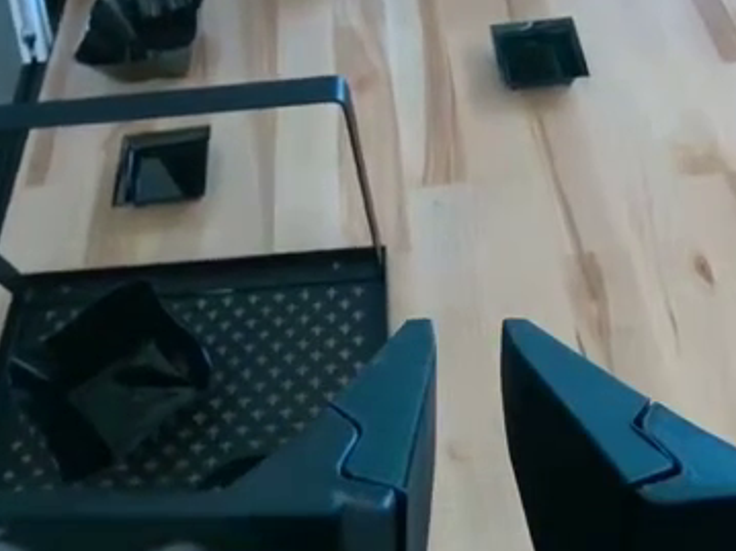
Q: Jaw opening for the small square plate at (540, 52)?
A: approx. 61 millimetres
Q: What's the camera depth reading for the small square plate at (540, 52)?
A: approx. 488 millimetres
